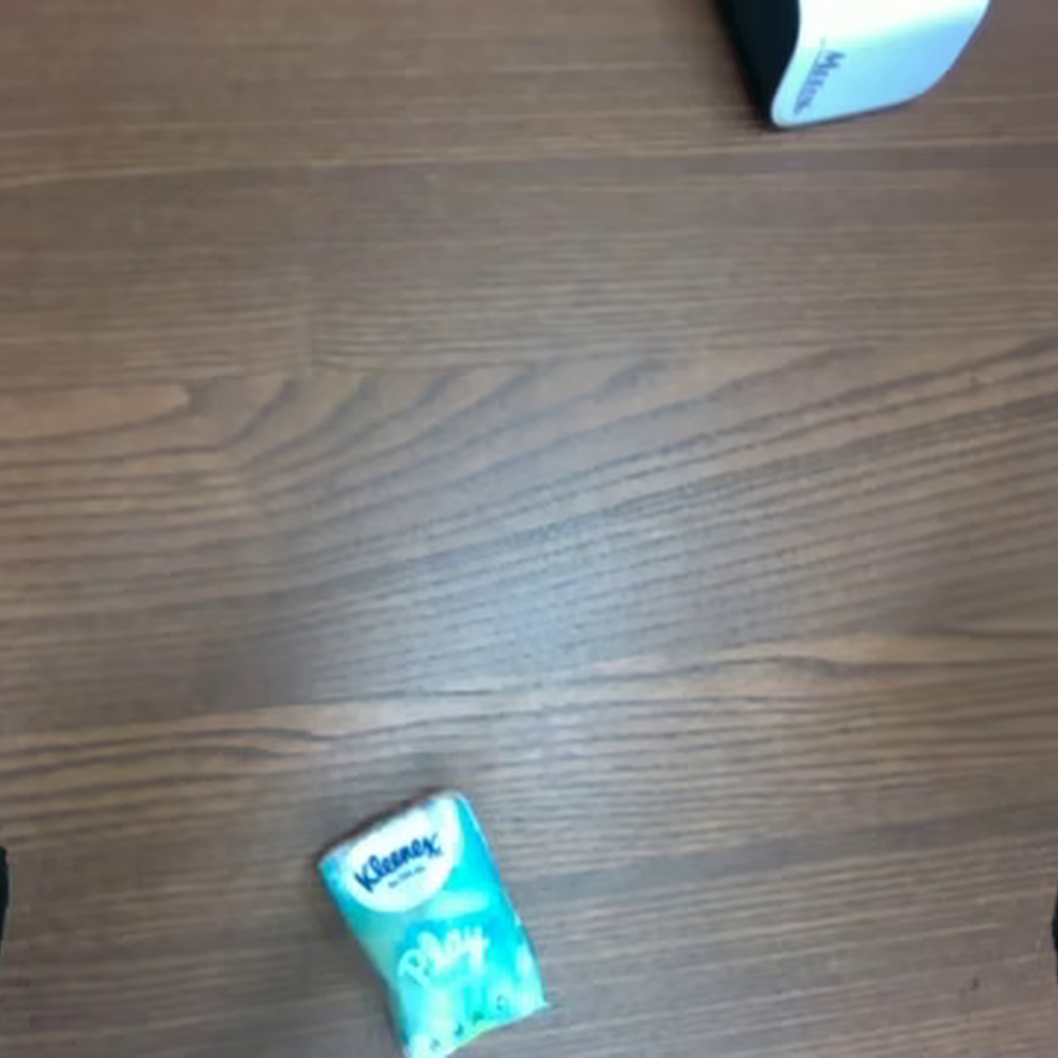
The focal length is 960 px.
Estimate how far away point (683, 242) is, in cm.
39.9
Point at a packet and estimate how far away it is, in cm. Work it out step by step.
Location: (412, 877)
Endpoints: (370, 957), (503, 894)
Size in the image = sqrt((503 - 370)^2 + (957 - 894)^2) = 147 px
Real size: about 4.6 cm
Depth = focal length * real size / size in the image = 960 * 4.6 / 147 = 30.0 cm
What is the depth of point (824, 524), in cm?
38.3
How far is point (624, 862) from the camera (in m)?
0.345
